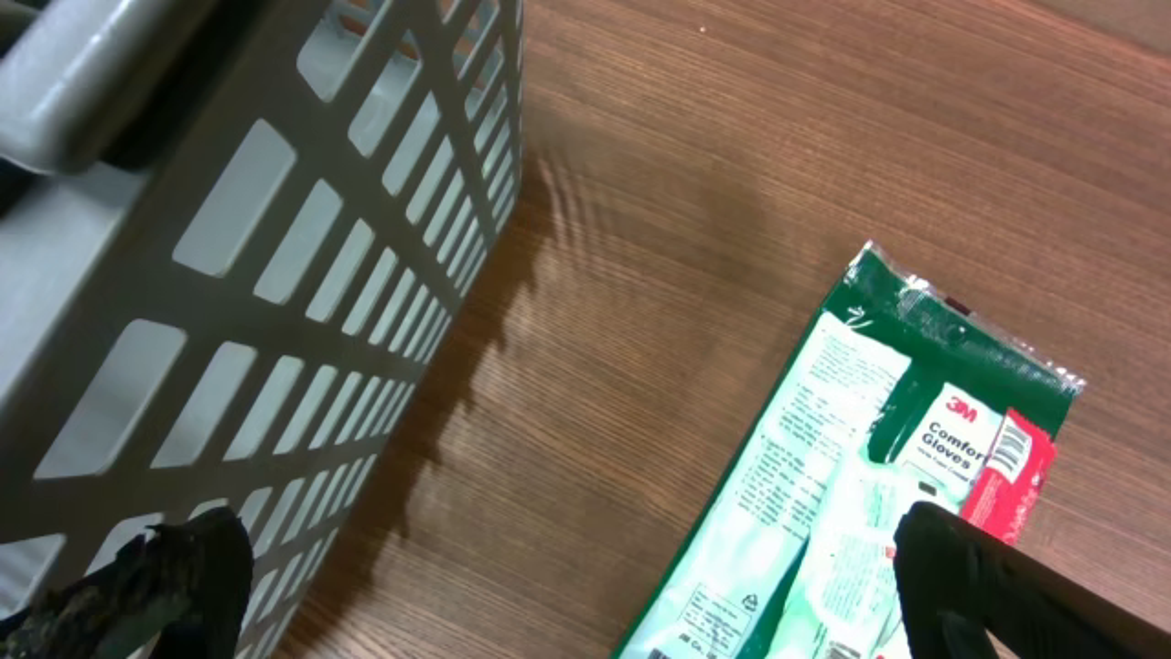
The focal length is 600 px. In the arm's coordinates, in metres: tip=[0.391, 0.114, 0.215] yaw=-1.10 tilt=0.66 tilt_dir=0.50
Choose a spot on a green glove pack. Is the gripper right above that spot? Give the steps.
Green glove pack: pixel (908, 381)
Spot straight below the gripper: (594, 482)
Offset right in the picture ≈ 0.167 m
Offset up in the picture ≈ 0.055 m
Picture right, in the arm's axes = (cos(yaw), sin(yaw)) = (cos(-1.10), sin(-1.10)) = (0.454, -0.891)
Picture up, in the arm's axes = (-sin(yaw), cos(yaw)) = (0.891, 0.454)
Move = offset right × picture right + offset up × picture up = 0.167 × (0.454, -0.891) + 0.055 × (0.891, 0.454) = (0.125, -0.124) m
New position = tip + move = (0.391, 0.114) + (0.125, -0.124) = (0.516, -0.010) m
Length of the move = √(0.125² + (-0.124)²) = 0.176 m
Lined up (within 0.02 m)? 0.176 ≥ 0.02, so no
